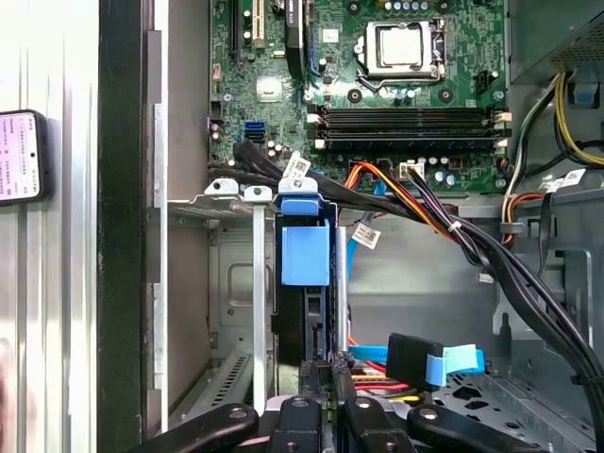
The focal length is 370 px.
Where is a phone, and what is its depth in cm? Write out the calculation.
Pixel: (24, 172)
Edges: (24, 109), (24, 202)
Apparent size = 202 - 109 = 93 px
Actual size ~ 8.0 cm
Depth = focal length * actual size / apparent size = 370 * 8.0 / 93 = 31.8 cm
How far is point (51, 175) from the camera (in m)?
0.33
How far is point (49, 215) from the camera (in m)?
0.33
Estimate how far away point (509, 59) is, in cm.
31.6
